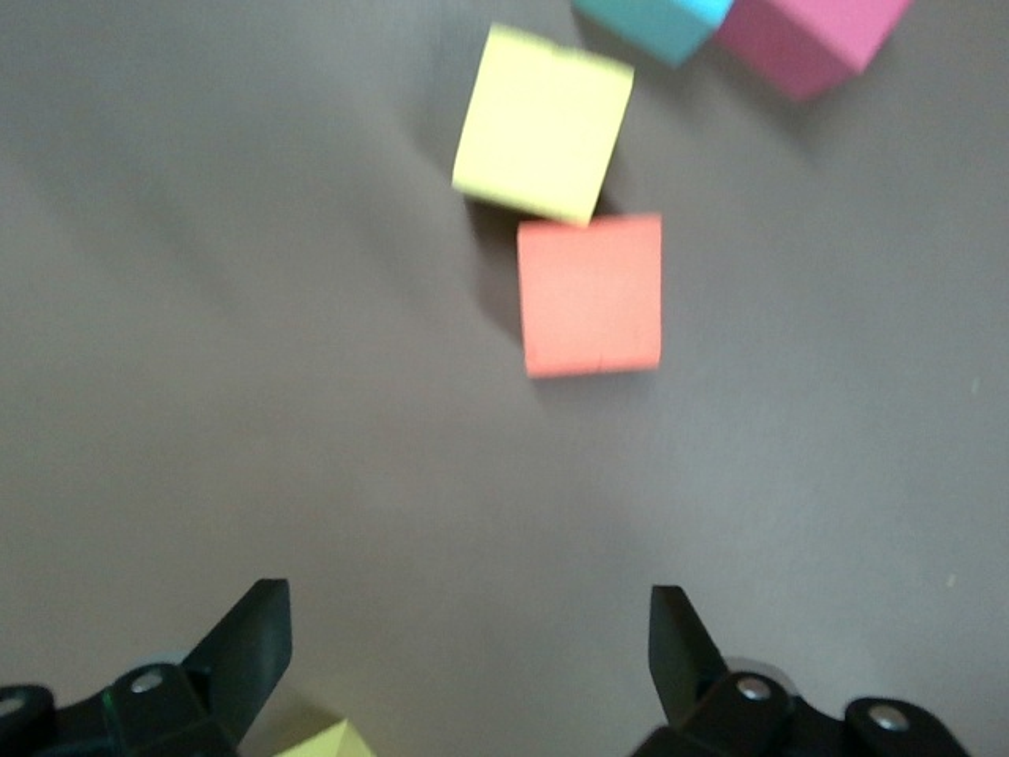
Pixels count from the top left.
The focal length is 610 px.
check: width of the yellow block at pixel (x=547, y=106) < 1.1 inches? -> no
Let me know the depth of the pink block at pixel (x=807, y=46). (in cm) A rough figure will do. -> 25
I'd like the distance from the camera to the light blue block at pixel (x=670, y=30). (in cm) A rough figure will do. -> 26
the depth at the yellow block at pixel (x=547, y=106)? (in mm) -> 237
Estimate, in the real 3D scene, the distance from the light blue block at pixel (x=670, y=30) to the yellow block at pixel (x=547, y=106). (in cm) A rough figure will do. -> 8
